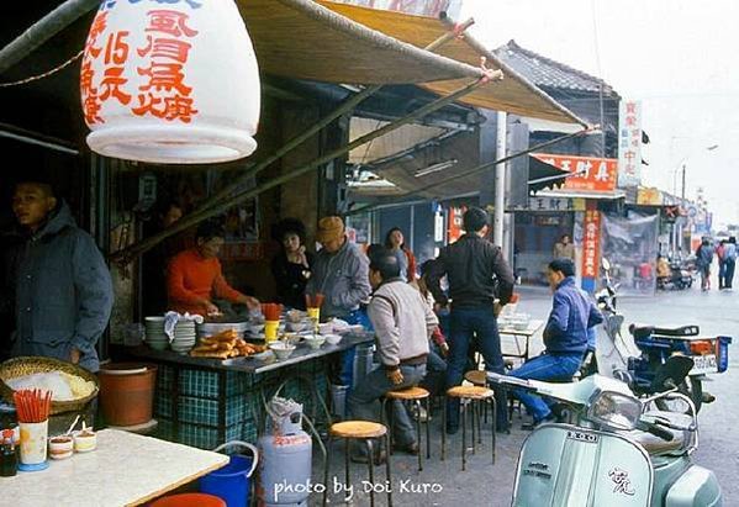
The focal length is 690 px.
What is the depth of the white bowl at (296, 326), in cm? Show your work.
Opposite edges: (285, 328), (311, 325)
Physical span ≈ 21.7 cm
Span in pixels = √((311 − 285)² + (328 − 325)²) = 26 px
Depth = focal length × physical span ÷ span in pixels = 690 × 21.7 ÷ 26 = 575.9 cm
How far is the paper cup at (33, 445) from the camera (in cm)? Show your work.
Opposite edges: (33, 422), (34, 465)
Physical span ≈ 17.5 cm
Span in pixels = √((34 − 33)² + (465 − 422)²) = 43 px
Depth = focal length × physical span ÷ span in pixels = 690 × 17.5 ÷ 43 = 280.8 cm
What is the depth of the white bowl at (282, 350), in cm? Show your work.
Opposite edges: (269, 347), (295, 347)
Physical span ≈ 19.5 cm
Span in pixels = 295 − 269 = 26 px
Depth = focal length × physical span ÷ span in pixels = 690 × 19.5 ÷ 26 = 517.5 cm
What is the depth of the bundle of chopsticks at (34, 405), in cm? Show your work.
Opposite edges: (13, 402), (51, 402)
Physical span ≈ 15.6 cm
Span in pixels = 51 − 13 = 38 px
Depth = focal length × physical span ÷ span in pixels = 690 × 15.6 ÷ 38 = 283.3 cm
